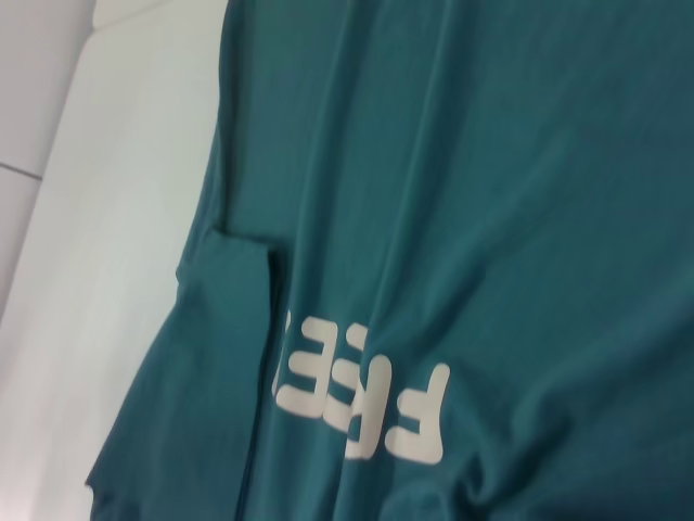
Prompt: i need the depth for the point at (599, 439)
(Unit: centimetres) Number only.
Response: 25

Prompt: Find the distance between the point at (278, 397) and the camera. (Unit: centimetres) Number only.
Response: 38

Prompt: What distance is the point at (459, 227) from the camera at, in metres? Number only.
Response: 0.33

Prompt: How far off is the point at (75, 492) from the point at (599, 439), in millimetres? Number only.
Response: 446

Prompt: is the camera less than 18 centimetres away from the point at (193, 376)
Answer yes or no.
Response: no

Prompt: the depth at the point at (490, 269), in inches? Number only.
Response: 12

